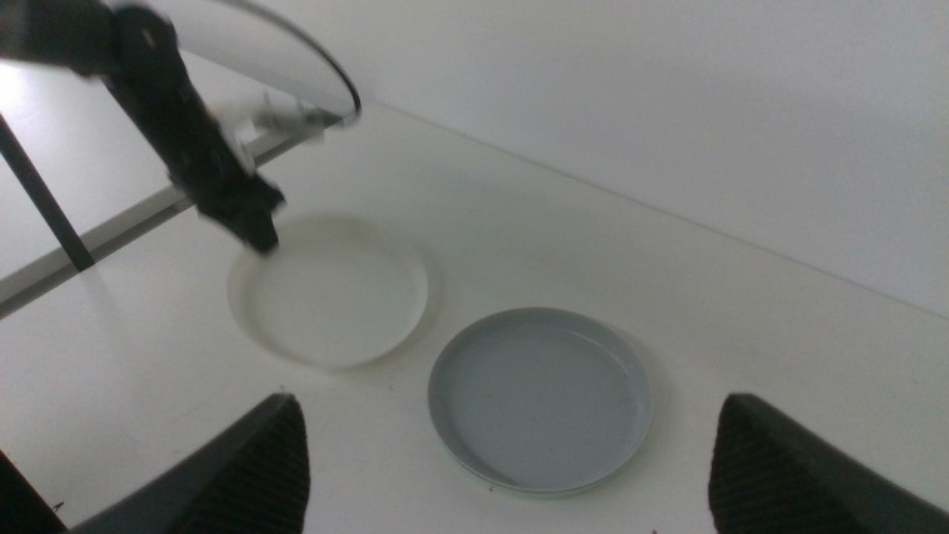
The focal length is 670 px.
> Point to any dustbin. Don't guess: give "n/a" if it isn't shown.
n/a
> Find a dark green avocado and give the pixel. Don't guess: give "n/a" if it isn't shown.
n/a
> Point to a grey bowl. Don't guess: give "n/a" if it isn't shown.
(541, 399)
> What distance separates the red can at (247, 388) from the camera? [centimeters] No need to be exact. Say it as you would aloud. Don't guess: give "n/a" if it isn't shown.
n/a
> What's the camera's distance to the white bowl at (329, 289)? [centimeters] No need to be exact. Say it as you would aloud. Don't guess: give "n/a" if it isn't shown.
sixty-seven centimetres
